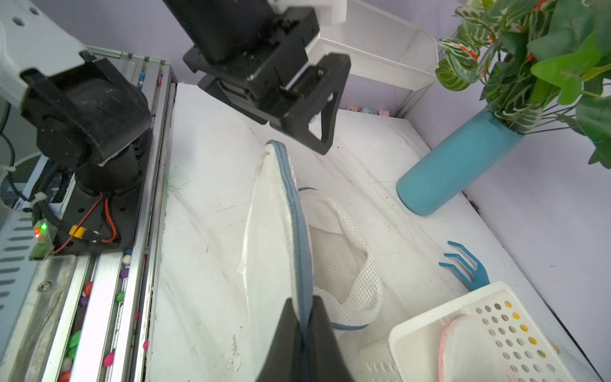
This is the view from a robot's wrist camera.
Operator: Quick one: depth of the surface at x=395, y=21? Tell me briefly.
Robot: Its depth is about 50.4 centimeters.
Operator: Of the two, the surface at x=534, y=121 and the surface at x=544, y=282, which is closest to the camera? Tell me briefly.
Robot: I'd say the surface at x=534, y=121.
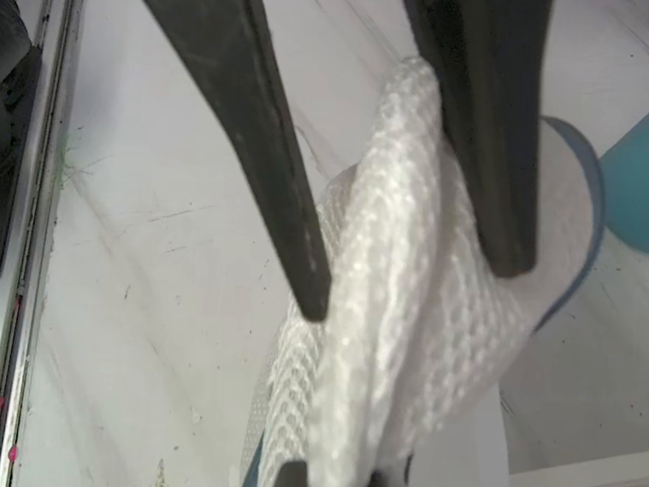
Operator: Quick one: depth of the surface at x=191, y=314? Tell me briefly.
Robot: Its depth is about 41.5 centimeters.
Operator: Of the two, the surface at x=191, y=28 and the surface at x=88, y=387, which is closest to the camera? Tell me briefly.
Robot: I'd say the surface at x=191, y=28.
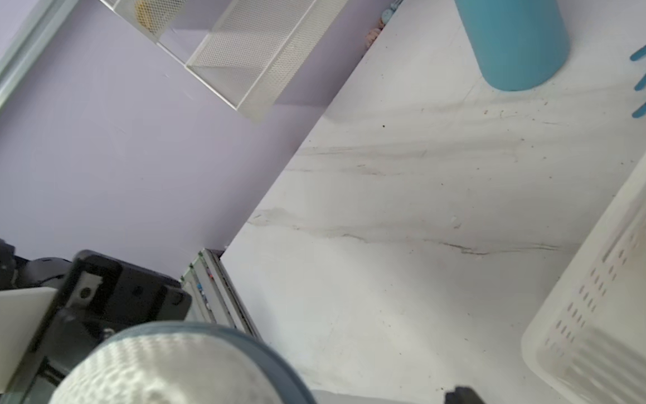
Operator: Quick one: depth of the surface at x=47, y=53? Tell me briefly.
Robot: Its depth is about 50.5 centimeters.
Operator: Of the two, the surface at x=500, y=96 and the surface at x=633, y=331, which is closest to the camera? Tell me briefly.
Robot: I'd say the surface at x=633, y=331.
